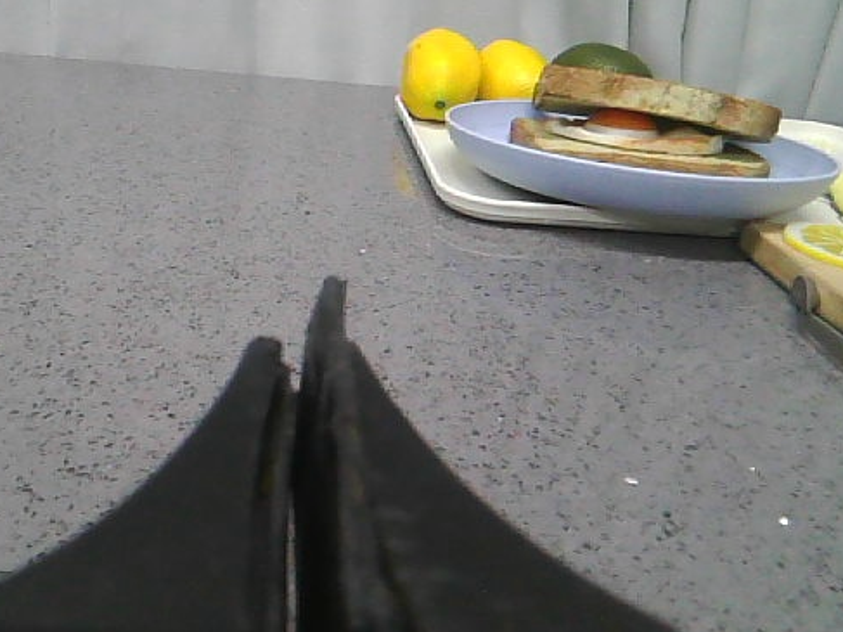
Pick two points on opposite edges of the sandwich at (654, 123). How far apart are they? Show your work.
Actual size ≈ 13.7 cm
Edges: (534, 104), (761, 141)
Size in the image = √((761 − 534)² + (141 − 104)²) = 230 px
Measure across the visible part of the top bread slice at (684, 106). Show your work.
Actual size ≈ 13.9 cm
Edges: (537, 85), (780, 120)
Size in the image = √((780 − 537)² + (120 − 85)²) = 246 px
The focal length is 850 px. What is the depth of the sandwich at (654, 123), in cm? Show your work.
Distance = focal length × actual size / size in the image = 850 × 13.7 / 230 = 50.6 cm
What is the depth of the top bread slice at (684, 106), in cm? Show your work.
Distance = focal length × actual size / size in the image = 850 × 13.9 / 246 = 48.0 cm
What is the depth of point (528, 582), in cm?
6.5
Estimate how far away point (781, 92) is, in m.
0.80
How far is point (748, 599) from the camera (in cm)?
22.5
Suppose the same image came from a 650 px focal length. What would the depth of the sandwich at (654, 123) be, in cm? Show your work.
Distance = focal length × actual size / size in the image = 650 × 13.7 / 230 = 38.7 cm
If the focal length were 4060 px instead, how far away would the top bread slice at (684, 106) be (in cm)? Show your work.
Distance = focal length × actual size / size in the image = 4060 × 13.9 / 246 = 229.4 cm
